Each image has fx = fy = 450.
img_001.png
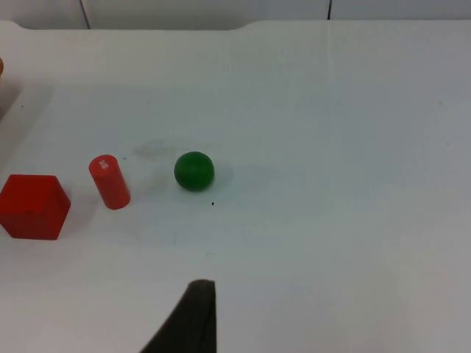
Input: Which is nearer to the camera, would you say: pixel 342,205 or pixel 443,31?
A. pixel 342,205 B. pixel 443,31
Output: A
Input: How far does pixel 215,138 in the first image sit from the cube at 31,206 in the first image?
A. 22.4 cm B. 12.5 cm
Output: A
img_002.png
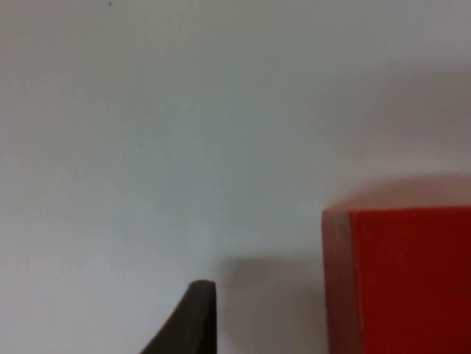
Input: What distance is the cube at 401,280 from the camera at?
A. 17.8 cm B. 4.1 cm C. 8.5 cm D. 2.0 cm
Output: C
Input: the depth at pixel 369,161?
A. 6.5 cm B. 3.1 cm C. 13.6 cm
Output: C
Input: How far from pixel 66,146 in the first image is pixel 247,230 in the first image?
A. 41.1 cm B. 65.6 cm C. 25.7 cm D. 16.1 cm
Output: C
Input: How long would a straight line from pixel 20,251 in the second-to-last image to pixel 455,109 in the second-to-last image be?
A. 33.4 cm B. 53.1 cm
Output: B
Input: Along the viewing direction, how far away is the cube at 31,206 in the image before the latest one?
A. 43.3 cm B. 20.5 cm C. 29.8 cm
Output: A
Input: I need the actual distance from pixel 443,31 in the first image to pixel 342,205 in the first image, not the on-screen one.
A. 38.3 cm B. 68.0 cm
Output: A
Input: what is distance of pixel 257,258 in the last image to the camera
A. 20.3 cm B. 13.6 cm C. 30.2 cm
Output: B
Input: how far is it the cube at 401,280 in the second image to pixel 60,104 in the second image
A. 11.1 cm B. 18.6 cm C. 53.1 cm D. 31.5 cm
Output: A
